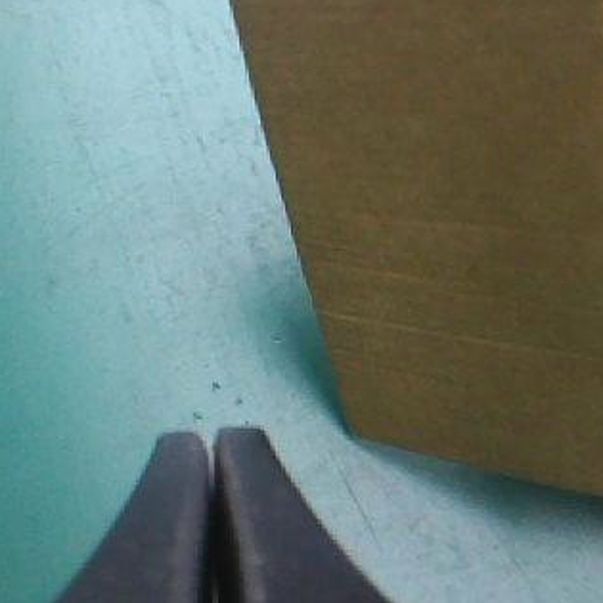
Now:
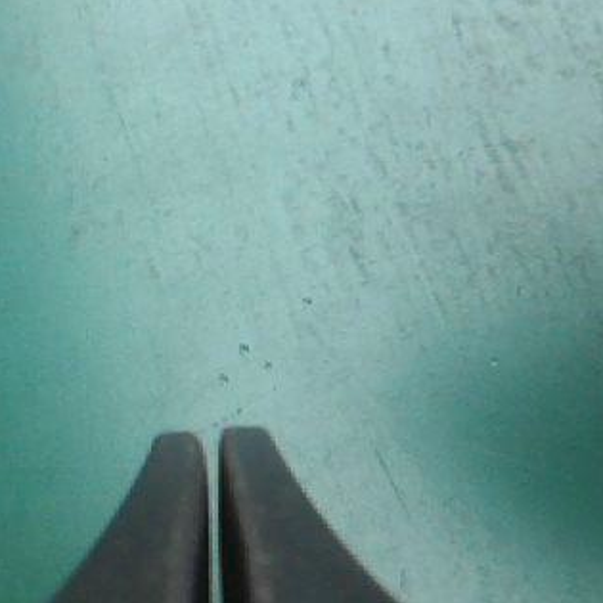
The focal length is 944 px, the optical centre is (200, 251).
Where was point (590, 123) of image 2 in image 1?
hidden
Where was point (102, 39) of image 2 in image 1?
[72, 93]
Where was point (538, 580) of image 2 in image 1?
[500, 598]
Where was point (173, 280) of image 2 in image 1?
[147, 324]
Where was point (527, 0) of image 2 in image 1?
hidden
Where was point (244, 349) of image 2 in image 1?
[215, 387]
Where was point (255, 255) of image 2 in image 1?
[225, 297]
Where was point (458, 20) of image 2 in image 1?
hidden
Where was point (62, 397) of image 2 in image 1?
[45, 441]
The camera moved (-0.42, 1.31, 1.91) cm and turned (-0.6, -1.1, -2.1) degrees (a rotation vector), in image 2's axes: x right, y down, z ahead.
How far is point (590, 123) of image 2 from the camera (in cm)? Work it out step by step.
Same point in image 1: hidden, so can't triangulate
Depth by eye ~ 37.7 cm
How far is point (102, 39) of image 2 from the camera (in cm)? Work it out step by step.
Same point in image 1: (72, 93)
Lens distortion: small
Without the rotation = (72, 93) rotated by (0.6, 1.1, 2.1) degrees = (96, 79)
Parallax in y = 79 - 39 = 40 px
Pixels from centre = 79 - 251 = -172 px
Depth = (focal length * move down - pixels from centre * move ahead) / parallax = (944 * 1.31 - (-172) * 1.91) / 40 = (1236.64 - (-328.52)) / 40 = 1565.16 / 40 = 39.1 cm
